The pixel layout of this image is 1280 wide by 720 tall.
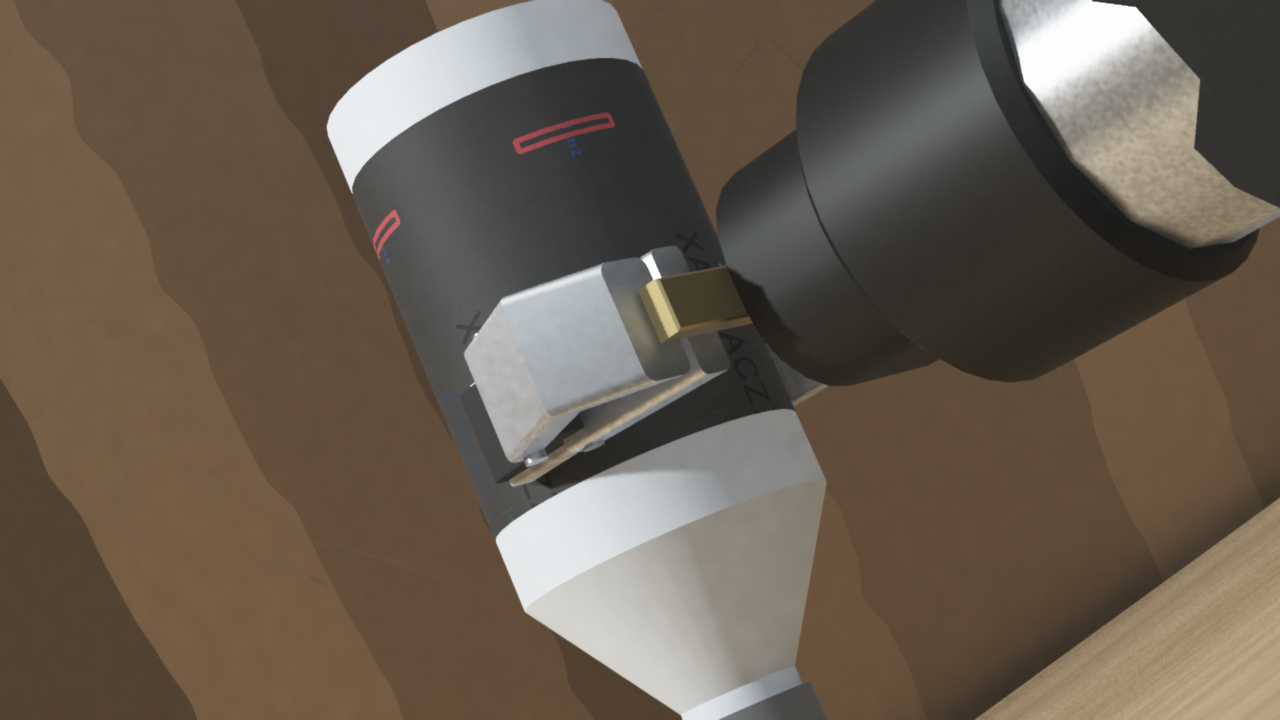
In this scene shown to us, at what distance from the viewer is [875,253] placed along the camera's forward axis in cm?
37.2

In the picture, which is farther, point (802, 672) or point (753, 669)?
point (802, 672)

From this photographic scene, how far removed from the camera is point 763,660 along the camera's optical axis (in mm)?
448

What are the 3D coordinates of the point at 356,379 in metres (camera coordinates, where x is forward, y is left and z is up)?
(0.584, 0.075, -0.005)

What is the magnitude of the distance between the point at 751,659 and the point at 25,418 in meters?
0.207

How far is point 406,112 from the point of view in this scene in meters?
0.455

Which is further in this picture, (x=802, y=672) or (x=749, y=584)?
(x=802, y=672)

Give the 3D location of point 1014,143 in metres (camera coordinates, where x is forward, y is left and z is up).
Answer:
(0.349, -0.059, 0.034)

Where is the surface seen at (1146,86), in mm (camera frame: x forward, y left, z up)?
(338, -78, 42)

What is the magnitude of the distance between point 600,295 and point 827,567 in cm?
28.3

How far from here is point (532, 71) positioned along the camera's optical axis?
45.3 cm

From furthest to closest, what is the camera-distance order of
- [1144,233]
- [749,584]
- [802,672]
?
[802,672] → [749,584] → [1144,233]

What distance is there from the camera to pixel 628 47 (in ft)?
1.562

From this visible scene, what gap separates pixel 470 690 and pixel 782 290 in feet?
0.818

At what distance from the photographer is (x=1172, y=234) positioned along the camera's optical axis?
1.173ft

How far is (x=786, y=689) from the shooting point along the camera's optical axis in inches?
17.74

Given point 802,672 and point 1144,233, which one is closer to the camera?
point 1144,233

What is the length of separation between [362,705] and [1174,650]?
24.7cm

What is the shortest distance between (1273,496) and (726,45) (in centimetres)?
25.5

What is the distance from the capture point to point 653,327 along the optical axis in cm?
39.5

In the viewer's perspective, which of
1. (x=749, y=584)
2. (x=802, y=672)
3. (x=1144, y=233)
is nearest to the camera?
(x=1144, y=233)

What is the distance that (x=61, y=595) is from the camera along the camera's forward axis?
21.88 inches

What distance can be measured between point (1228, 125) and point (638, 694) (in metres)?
0.340
